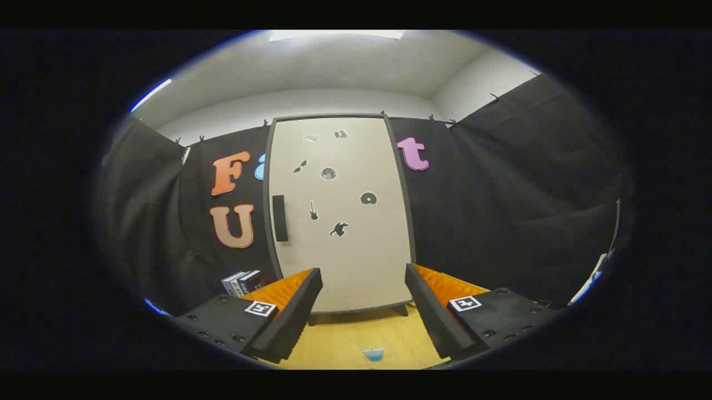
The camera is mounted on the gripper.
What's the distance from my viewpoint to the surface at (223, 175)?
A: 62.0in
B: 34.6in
B: 34.6in
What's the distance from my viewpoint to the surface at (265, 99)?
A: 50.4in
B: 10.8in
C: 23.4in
A: 50.4in
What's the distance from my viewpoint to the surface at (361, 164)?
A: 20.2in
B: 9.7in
A: 20.2in
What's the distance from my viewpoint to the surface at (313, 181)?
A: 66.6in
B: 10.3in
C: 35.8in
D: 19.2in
D: 19.2in
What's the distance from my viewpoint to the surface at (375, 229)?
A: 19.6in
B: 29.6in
A: 19.6in
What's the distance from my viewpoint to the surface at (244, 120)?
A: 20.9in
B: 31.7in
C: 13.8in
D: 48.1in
D: 48.1in
